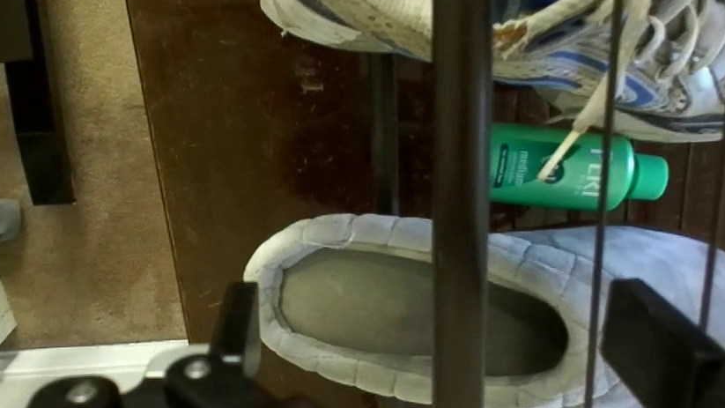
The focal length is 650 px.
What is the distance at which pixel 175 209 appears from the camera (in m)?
0.479

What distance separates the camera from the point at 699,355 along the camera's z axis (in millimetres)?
129

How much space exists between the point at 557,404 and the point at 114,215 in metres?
1.156

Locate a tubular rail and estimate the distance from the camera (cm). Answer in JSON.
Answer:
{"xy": [462, 122], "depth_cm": 15.6}

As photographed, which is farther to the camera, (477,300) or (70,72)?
(70,72)

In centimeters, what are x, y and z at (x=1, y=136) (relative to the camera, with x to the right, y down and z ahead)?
(-70.4, -13.3, 121.7)

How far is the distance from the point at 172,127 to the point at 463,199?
34.6 centimetres

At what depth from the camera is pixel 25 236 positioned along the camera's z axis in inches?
50.20

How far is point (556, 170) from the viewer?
31.6cm

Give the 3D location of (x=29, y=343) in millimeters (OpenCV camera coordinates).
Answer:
(-722, 302, 1346)

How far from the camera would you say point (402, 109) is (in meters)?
0.474

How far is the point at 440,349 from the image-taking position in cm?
17.5

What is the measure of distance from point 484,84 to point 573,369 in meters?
0.168

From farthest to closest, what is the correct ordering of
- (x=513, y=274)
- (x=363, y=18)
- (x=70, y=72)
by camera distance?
1. (x=70, y=72)
2. (x=513, y=274)
3. (x=363, y=18)

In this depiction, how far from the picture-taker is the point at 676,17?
26.5 cm

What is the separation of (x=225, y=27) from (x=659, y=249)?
30.6 cm

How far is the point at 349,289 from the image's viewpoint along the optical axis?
1.022 feet

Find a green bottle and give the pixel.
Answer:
(562,174)

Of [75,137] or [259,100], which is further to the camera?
[75,137]
